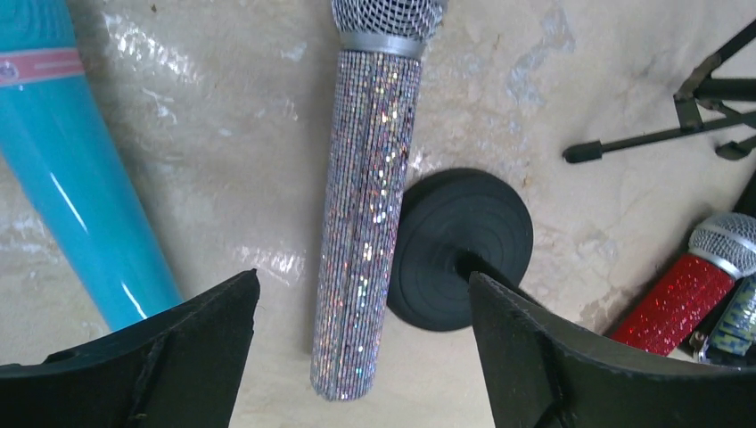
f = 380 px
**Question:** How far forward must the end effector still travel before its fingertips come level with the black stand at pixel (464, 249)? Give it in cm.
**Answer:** 5.9 centimeters

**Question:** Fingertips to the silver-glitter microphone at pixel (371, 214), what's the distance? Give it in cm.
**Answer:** 3.9 centimeters

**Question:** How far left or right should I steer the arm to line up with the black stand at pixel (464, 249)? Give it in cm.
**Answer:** right 5.7 centimeters

